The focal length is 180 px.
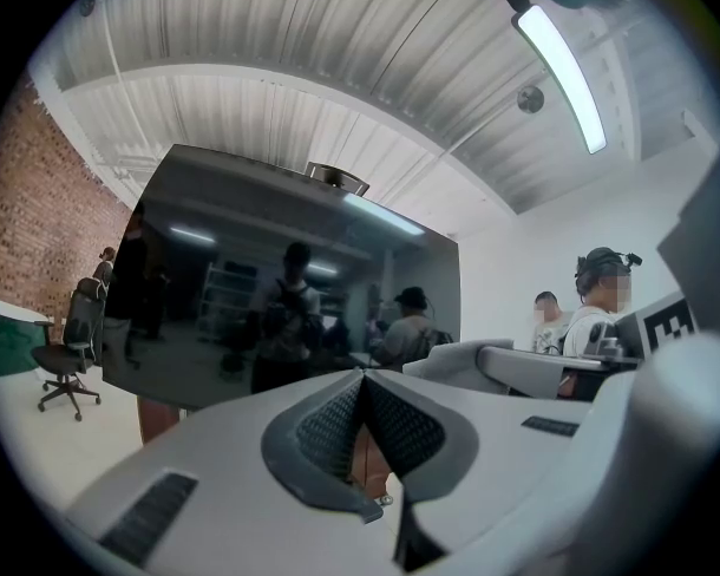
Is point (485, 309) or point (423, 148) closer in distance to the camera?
point (423, 148)

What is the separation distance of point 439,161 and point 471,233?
1.71 metres

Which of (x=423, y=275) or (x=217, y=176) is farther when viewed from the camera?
(x=423, y=275)

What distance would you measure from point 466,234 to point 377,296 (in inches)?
116.46

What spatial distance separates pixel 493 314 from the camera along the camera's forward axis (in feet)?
6.77

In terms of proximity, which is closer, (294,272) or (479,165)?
(294,272)

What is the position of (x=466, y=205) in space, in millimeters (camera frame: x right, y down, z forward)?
(1542, -1176, 2175)

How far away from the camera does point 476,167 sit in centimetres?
155.9

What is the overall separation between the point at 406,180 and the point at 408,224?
5.387 feet

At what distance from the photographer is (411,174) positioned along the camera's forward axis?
6.115 feet

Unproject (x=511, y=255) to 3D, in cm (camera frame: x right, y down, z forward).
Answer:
(207.6, -42.5, 195.9)

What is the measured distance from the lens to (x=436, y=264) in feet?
2.65

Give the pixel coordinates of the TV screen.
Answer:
(283, 299)

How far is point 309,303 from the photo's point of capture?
0.53 meters

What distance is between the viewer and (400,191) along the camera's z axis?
2171 mm

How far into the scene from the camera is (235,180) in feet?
1.48

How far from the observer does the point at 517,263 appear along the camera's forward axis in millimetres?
1867

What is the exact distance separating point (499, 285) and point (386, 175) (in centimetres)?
211.0
